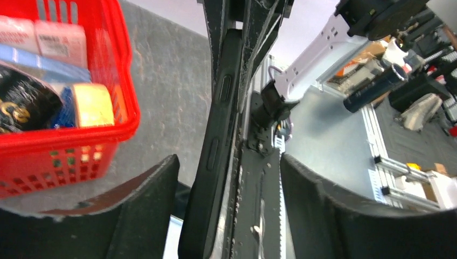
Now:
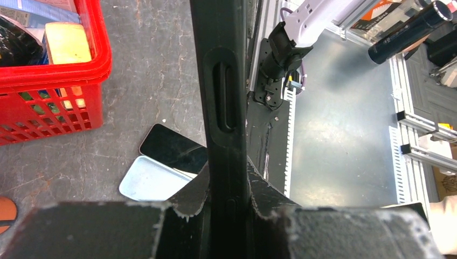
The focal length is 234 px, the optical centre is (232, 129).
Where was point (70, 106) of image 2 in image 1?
[87, 159]
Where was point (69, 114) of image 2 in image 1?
[82, 166]
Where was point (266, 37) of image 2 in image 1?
[256, 90]
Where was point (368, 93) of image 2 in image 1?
[347, 139]
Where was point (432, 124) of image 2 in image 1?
[404, 167]
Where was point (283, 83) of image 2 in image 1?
[273, 132]
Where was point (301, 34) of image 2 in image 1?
[289, 91]
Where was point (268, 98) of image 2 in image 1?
[260, 145]
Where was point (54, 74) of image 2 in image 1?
[92, 134]
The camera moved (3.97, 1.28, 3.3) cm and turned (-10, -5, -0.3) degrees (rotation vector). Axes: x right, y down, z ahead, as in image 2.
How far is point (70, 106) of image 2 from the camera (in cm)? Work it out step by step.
Match in image 1: (87, 159)
Lens distortion: small
With the camera's turn undone = (87, 159) rotated by (10, 5, 0.3) degrees = (115, 117)
Shift in x = 115 − 70 = 45 px
Pixels from centre = 115 − 232 = -117 px
Depth = (focal length × move right − pixels from centre × move ahead) ÷ shift = (234 × 3.97 − (-117) × 3.3) ÷ 45 = (928.98 − (-386.1)) ÷ 45 = 1315.08 ÷ 45 = 29.2 cm
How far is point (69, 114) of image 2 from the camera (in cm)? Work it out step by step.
Match in image 1: (82, 166)
Lens distortion: small
With the camera's turn undone = (82, 166) rotated by (10, 5, 0.3) degrees = (111, 123)
Shift in x = 111 − 69 = 42 px
Pixels from centre = 111 − 232 = -121 px
Depth = (focal length × move right − pixels from centre × move ahead) ÷ shift = (234 × 3.97 − (-121) × 3.3) ÷ 42 = (928.98 − (-399.3)) ÷ 42 = 1328.28 ÷ 42 = 31.6 cm
